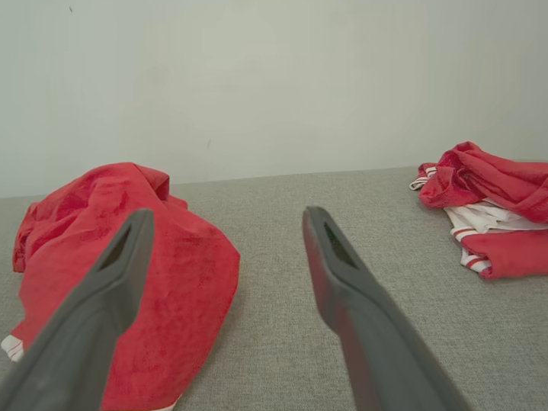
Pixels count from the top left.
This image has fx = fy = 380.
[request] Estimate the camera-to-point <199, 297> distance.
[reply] 22.1 cm.
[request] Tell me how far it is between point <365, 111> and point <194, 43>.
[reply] 29.6 cm.
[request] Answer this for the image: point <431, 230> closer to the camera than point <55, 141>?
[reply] Yes.
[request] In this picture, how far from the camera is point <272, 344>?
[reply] 24.5 cm.
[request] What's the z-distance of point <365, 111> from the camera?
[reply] 61.8 cm.
